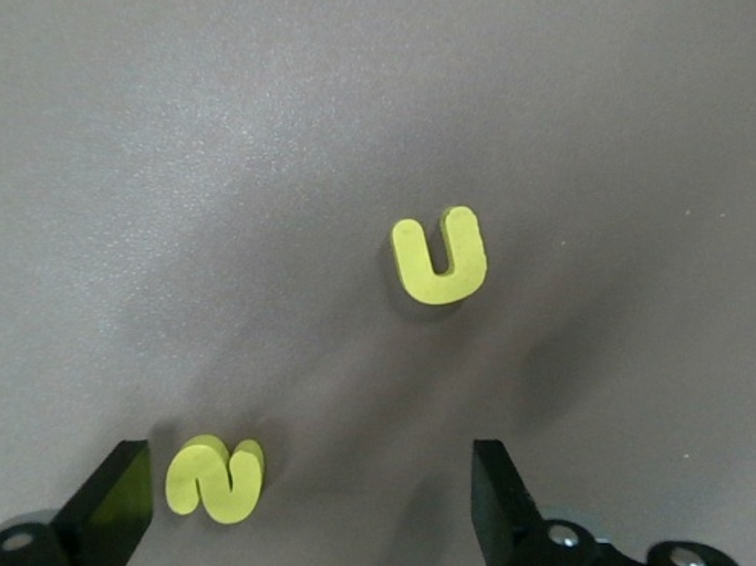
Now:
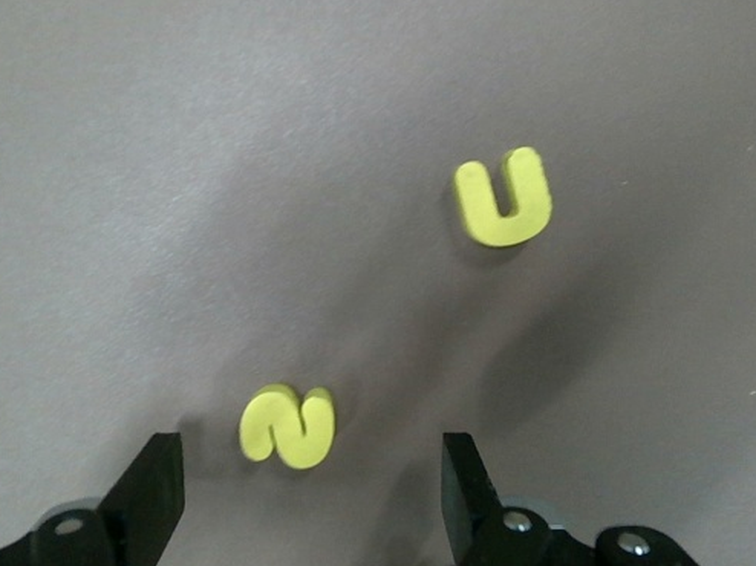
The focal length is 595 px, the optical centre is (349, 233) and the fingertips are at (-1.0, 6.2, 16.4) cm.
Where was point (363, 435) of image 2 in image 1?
[297, 486]
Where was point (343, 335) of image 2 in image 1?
[276, 387]
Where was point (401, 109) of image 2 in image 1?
[342, 163]
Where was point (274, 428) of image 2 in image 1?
[200, 482]
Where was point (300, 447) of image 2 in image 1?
[227, 502]
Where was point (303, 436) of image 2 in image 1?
[230, 491]
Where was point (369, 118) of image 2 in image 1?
[310, 171]
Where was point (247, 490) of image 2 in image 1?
[174, 542]
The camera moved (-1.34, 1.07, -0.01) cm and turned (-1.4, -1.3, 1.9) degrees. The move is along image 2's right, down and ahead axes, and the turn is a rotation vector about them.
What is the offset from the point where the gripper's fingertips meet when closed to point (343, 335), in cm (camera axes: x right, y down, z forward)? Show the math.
Match in image 1: (276, 387)
Lens distortion: small
With the camera's turn undone = (276, 387) rotated by (1.4, 1.3, -1.9) degrees = (295, 373)
Parallax in x = 295 - 343 = -48 px
Pixels from centre = 295 - 349 = -54 px
Depth = (focal length * move right - pixels from centre * move ahead) / parallax = (595 * (-1.34) - (-54) * (-0.01)) / (-48) = (-797.3 - 0.54) / (-48) = -797.84 / (-48) = 16.6 cm
Right of the camera = (x - centre x) * depth / focal length = (343 - 349) * 16.6 / 595 = -0.2 cm
Down from the camera = (y - centre y) * depth / focal length = (335 - 233) * 16.6 / 595 = 2.8 cm
From the fingertips = (right, down, depth) - fingertips = (-0.2, 2.8, 16.6) - (-1.0, 6.2, 16.4) = (0.8, -3.4, 0.2) cm
Is that point where the fingertips would close? no
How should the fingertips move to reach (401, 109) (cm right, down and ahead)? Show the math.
Match in image 1: (342, 163)
Lens distortion: small
With the camera's turn undone = (342, 163) rotated by (1.4, 1.3, -1.9) degrees = (353, 148)
Parallax in x = 353 - 401 = -48 px
Pixels from centre = 353 - 349 = 4 px
Depth = (focal length * move right - pixels from centre * move ahead) / parallax = (595 * (-1.34) - 4 * (-0.01)) / (-48) = (-797.3 - (-0.04)) / (-48) = -797.26 / (-48) = 16.6 cm
Right of the camera = (x - centre x) * depth / focal length = (401 - 349) * 16.6 / 595 = 1.5 cm
Down from the camera = (y - centre y) * depth / focal length = (109 - 233) * 16.6 / 595 = -3.5 cm
From the fingertips = (right, down, depth) - fingertips = (1.5, -3.5, 16.6) - (-1.0, 6.2, 16.4) = (2.5, -9.7, 0.2) cm
Is that point where the fingertips would close? no
